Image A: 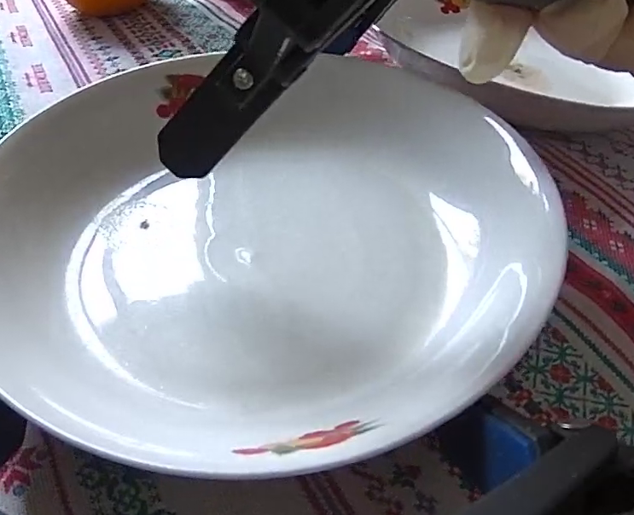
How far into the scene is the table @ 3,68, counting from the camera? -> Approx. 30.1 cm
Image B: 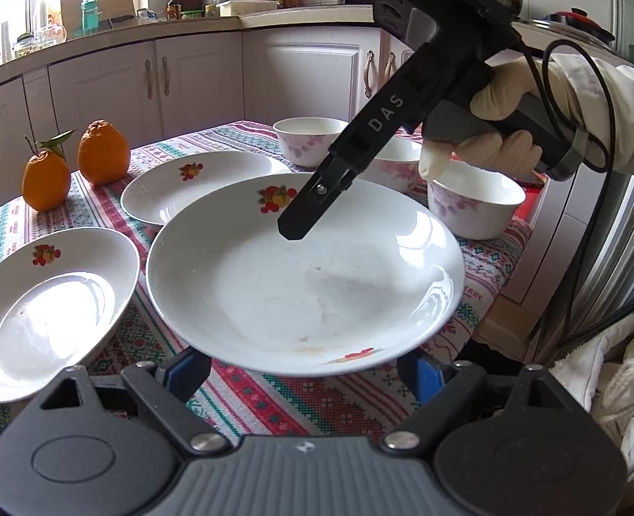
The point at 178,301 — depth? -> Approx. 15.4 cm
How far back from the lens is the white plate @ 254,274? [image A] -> Approx. 18.4 cm
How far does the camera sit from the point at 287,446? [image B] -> Approx. 5.7 cm
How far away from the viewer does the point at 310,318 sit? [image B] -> Approx. 17.1 cm
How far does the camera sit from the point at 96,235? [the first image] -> Approx. 19.0 cm
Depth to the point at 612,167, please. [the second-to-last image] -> Approx. 26.6 cm
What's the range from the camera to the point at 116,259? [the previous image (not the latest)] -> Approx. 18.4 cm
